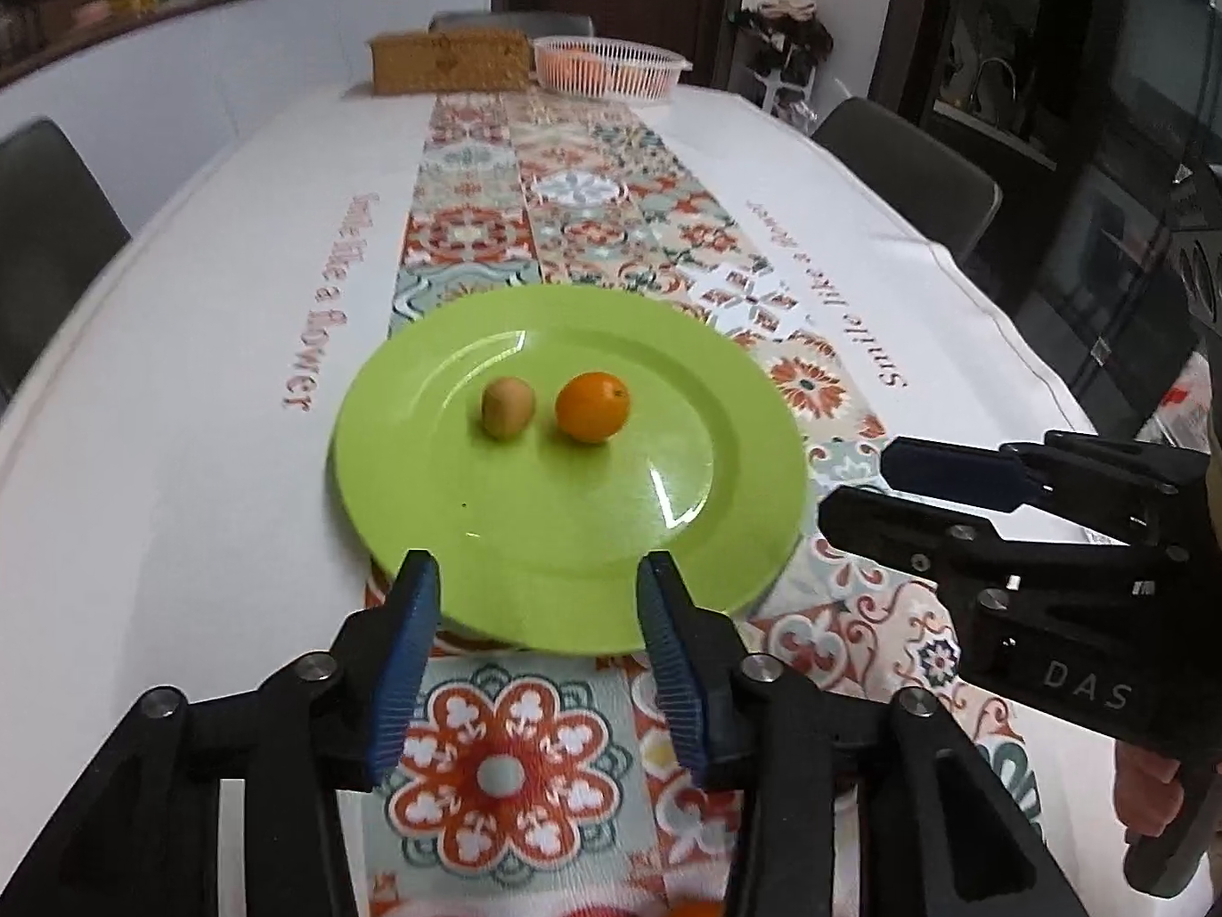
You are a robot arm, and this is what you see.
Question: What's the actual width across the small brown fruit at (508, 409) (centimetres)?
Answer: Something like 2.5 centimetres.

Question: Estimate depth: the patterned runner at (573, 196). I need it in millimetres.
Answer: Maybe 468 millimetres.

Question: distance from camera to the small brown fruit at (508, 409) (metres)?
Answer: It's roughly 0.250 metres from the lens.

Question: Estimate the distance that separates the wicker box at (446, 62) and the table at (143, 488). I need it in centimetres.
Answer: I get 77.4 centimetres.

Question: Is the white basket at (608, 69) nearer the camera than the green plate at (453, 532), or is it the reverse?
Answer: The green plate is closer to the camera.

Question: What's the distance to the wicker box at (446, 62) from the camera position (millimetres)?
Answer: About 715 millimetres from the camera.

